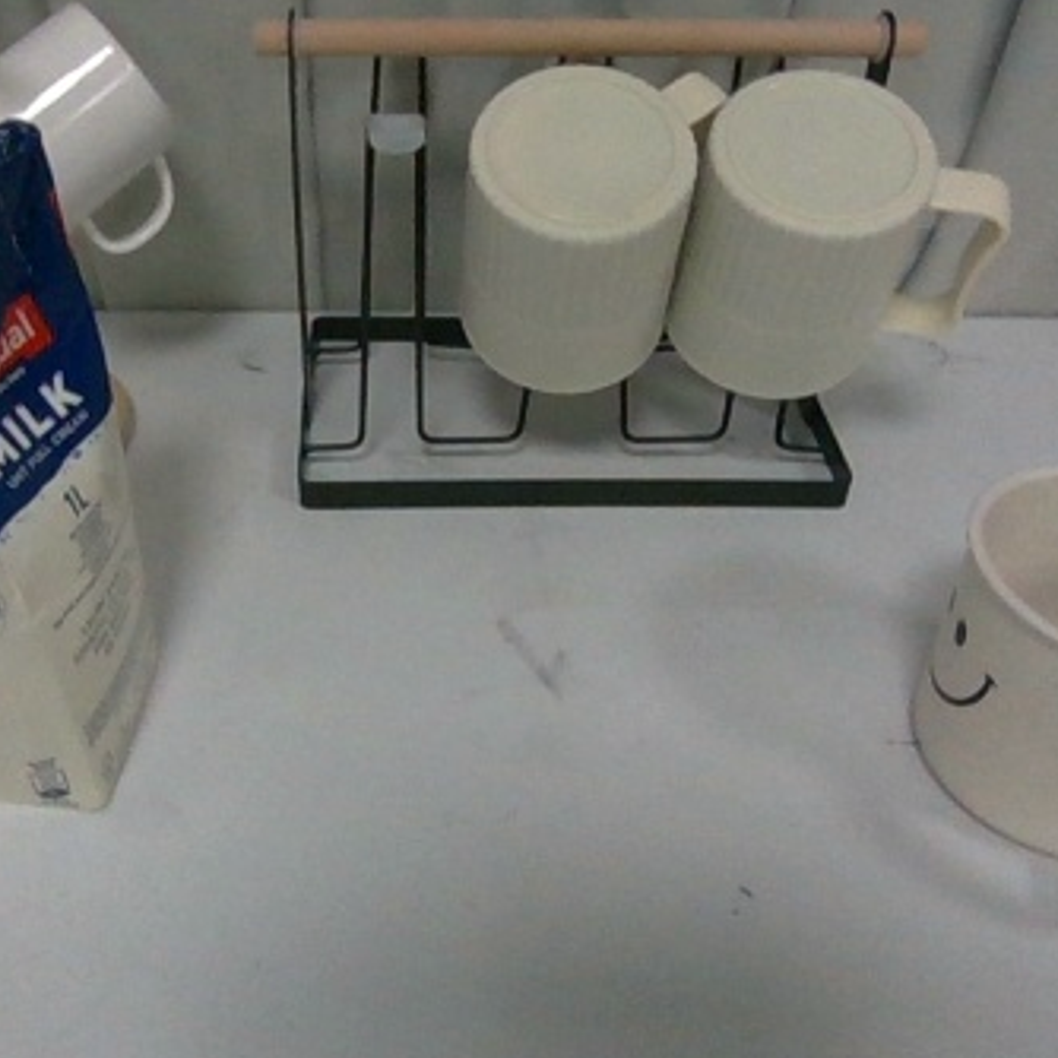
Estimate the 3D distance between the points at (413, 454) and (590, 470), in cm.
7.7
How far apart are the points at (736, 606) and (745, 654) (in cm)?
1.8
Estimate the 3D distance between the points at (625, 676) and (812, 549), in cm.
10.3
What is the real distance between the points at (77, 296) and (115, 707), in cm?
13.0
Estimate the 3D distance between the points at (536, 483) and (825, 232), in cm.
18.1
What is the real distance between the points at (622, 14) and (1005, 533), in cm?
26.5
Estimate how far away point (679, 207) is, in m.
0.416
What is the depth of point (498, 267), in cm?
42.5
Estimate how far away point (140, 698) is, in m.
0.408
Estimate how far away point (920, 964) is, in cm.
35.4
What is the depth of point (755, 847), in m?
0.387
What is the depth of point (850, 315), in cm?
43.3
